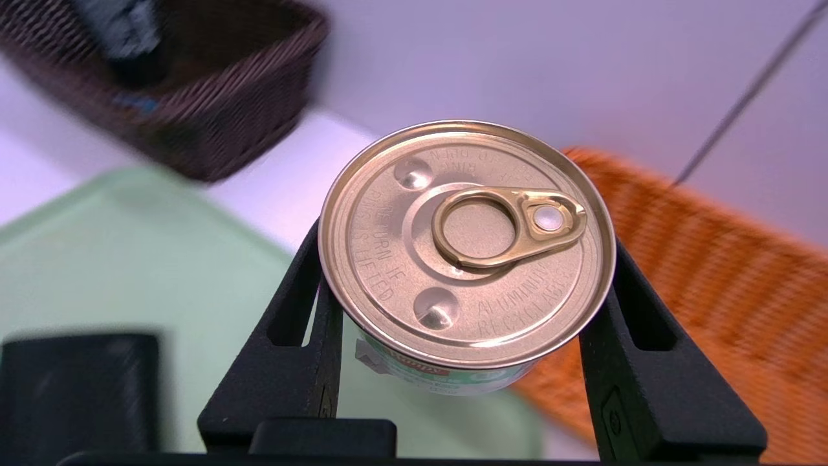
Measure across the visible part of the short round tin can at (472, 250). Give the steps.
Real size: about 6.5 cm
Opposite edges: (341, 303), (600, 199)
Size in pixels = sqrt((600 - 341)^2 + (303 - 199)^2) = 279 px
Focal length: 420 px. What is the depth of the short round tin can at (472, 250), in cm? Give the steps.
Depth = focal length * real size / size in pixels = 420 * 6.5 / 279 = 9.8 cm
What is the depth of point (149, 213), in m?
0.33
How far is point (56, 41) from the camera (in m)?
0.41
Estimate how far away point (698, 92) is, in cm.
25.5
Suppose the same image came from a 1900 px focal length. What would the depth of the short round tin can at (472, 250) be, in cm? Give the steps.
Depth = focal length * real size / size in pixels = 1900 * 6.5 / 279 = 44.3 cm
